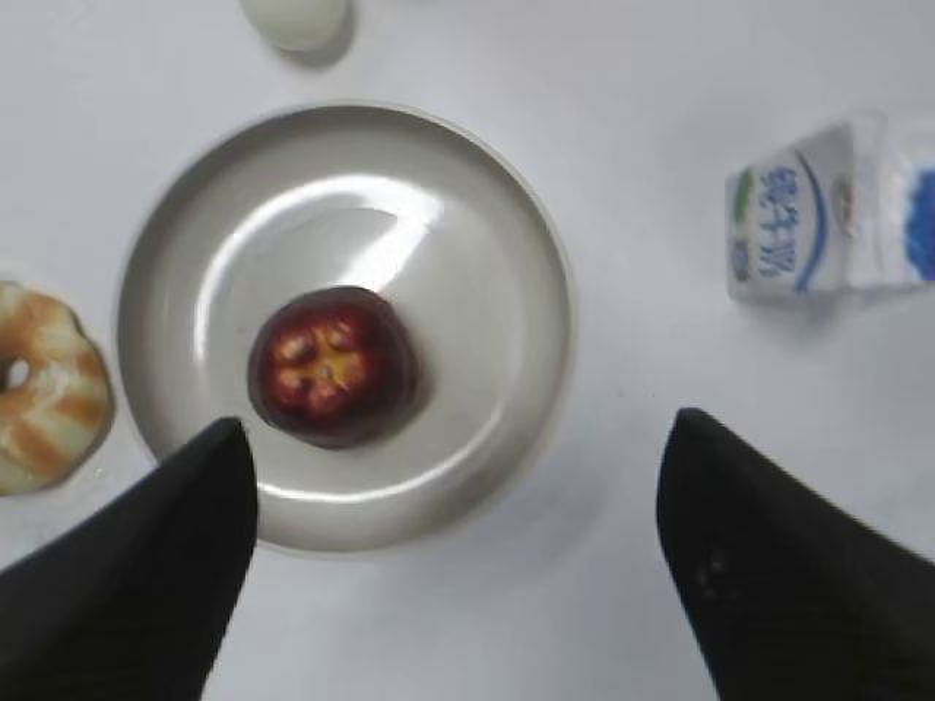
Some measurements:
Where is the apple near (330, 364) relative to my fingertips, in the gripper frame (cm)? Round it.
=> Left: 5 cm / down: 6 cm / forward: 15 cm.
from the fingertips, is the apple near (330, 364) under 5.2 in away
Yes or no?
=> No.
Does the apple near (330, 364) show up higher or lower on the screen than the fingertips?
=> Higher.
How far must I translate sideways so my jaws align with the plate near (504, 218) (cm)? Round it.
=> Right: 2 cm.
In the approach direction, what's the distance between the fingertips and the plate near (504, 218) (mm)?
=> 217 mm.
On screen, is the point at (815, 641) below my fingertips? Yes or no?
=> Yes.
